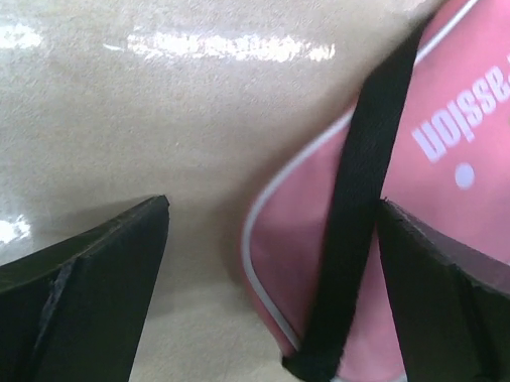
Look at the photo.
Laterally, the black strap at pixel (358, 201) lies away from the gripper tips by 34mm to the right.
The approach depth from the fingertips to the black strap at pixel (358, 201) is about 6mm.
